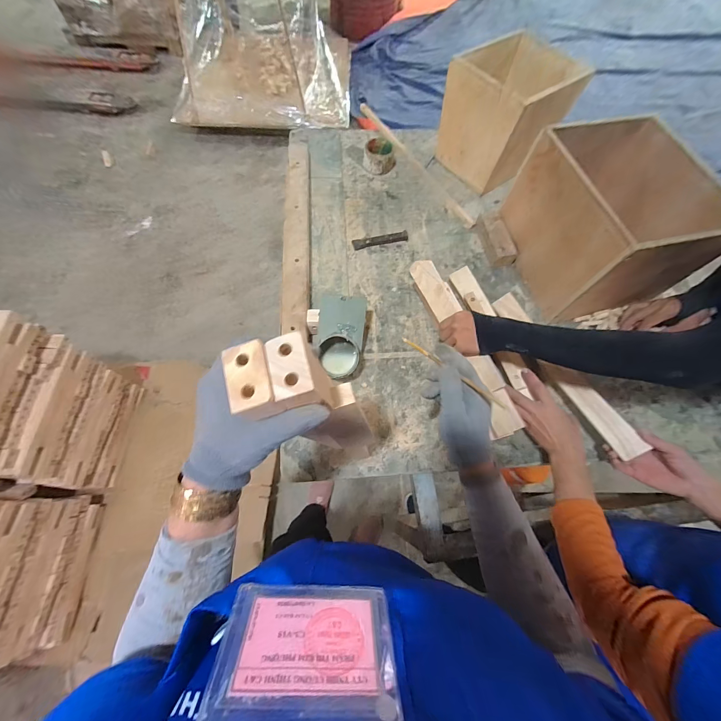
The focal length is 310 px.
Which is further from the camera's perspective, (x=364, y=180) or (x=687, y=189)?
(x=364, y=180)

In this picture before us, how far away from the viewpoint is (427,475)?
59.1 centimetres

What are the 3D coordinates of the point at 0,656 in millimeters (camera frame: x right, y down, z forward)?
(-933, 765, 801)

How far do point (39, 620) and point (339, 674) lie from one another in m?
1.31

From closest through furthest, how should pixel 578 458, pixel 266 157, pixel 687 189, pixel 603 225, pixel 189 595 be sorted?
1. pixel 189 595
2. pixel 578 458
3. pixel 603 225
4. pixel 687 189
5. pixel 266 157

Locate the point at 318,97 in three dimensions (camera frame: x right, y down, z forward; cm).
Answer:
(-28.3, -178.7, 210.3)

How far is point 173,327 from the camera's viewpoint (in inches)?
61.60

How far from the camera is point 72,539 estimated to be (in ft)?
3.27

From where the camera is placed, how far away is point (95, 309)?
1584 mm

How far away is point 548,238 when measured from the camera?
65.7 cm

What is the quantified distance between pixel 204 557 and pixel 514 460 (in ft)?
1.77

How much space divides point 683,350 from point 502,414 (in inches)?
9.55

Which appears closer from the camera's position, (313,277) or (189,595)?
(189,595)

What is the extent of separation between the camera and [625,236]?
50.0 centimetres

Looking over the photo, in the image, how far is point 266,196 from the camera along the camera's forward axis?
200.0cm

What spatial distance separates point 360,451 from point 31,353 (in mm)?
1023

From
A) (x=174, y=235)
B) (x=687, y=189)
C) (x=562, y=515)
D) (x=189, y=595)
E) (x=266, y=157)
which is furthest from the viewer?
(x=266, y=157)

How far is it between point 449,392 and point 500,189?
0.79 meters

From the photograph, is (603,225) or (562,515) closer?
(562,515)

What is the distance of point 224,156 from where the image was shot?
7.165 feet

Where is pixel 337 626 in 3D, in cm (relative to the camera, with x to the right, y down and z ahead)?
(-1.5, 16.8, 19.5)

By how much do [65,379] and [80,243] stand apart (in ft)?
4.37

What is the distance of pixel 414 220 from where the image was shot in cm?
82.3
